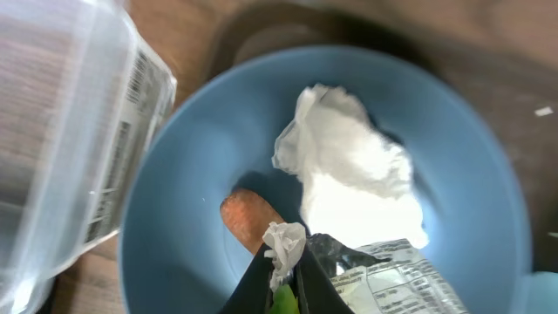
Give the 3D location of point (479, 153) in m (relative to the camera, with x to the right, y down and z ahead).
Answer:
(0.103, -0.002, 0.146)

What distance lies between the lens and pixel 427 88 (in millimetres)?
143

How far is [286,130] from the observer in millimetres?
172

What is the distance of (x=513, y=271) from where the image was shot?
0.466ft

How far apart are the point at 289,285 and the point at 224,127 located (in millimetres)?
108

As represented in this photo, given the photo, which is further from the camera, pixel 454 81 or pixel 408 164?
pixel 454 81

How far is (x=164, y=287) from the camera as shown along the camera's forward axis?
14.7 cm

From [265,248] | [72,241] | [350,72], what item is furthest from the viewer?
[350,72]

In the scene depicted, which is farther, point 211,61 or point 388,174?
point 211,61

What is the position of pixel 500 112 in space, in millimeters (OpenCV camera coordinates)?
(150, -30, 192)

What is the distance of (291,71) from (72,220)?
0.395ft

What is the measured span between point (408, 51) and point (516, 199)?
0.358 feet

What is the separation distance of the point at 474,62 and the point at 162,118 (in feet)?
0.680

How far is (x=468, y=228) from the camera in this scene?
0.159 m

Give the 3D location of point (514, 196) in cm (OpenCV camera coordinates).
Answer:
(11.7, 2.0, 14.1)

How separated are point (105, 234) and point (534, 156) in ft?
0.877

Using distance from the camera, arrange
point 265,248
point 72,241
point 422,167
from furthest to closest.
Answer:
1. point 422,167
2. point 72,241
3. point 265,248

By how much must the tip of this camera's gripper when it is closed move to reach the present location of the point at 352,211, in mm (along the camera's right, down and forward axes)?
(41, -4, 63)

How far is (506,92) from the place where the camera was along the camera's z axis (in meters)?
0.192

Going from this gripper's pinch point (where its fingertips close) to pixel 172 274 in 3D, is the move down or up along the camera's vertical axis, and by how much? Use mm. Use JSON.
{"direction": "down", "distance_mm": 30}

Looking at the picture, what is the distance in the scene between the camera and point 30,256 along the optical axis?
0.574 feet

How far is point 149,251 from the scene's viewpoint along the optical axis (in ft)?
0.462

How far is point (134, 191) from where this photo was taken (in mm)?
128

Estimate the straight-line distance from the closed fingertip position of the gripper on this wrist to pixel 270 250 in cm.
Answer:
1.5

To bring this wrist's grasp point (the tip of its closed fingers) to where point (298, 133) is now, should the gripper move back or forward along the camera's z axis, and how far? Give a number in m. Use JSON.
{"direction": "forward", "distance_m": 0.064}

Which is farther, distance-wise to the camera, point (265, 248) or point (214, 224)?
point (214, 224)

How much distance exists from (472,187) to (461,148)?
0.076ft
